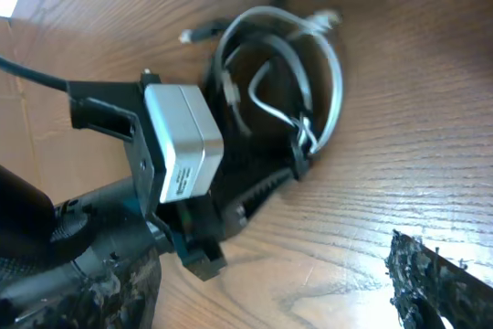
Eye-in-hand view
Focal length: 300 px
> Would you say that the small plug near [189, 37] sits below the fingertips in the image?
No.
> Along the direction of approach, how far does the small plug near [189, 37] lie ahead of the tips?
25.2 cm.
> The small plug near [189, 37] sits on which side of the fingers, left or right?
Left.
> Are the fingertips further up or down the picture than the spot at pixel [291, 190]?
Down.
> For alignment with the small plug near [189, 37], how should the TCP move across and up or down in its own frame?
8.0 cm left, 6.3 cm up.
